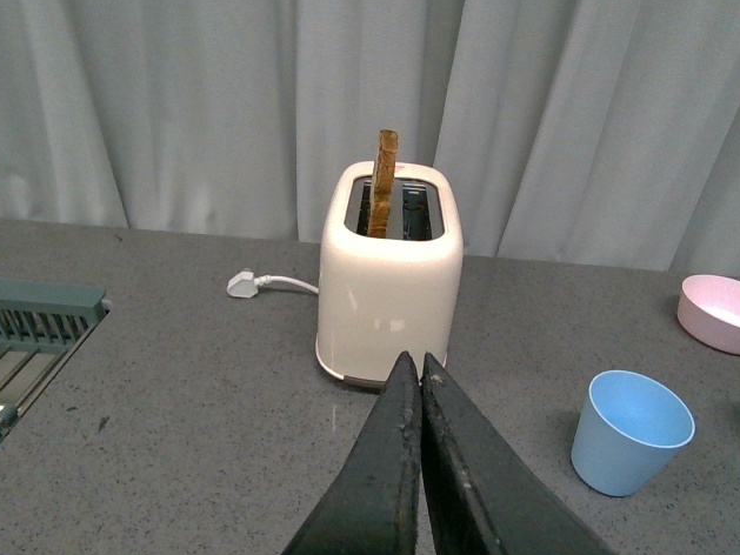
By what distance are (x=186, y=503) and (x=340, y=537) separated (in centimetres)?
36.4

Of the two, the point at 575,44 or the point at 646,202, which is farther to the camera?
the point at 646,202

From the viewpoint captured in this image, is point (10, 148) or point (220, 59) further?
point (10, 148)

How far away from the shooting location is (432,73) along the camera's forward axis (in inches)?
23.34

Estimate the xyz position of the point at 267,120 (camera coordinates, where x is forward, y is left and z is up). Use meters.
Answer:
(0.630, 0.137, 0.210)

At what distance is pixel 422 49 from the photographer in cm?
57.0

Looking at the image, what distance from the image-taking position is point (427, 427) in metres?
0.08

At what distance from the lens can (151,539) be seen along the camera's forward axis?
1.099 feet

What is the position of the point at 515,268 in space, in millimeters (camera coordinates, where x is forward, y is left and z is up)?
(699, -217, 13)

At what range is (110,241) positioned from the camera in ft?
2.28

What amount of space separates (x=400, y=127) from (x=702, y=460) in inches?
19.28

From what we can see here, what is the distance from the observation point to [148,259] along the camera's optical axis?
2.162ft

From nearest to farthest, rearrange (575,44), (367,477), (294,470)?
(367,477) < (294,470) < (575,44)

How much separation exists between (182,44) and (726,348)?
29.93 inches

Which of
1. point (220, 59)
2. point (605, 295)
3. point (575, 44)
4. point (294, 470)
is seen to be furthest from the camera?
point (605, 295)

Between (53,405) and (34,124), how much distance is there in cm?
43.8

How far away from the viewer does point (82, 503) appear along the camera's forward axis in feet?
1.16

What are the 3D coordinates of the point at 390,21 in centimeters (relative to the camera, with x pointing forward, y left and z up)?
(54.9, -2.3, 29.9)

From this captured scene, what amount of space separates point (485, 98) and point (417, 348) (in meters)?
0.34

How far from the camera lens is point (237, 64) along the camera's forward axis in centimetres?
59.2

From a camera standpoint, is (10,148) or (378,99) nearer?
(378,99)

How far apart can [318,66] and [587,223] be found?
43.3 cm

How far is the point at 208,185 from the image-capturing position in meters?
0.69
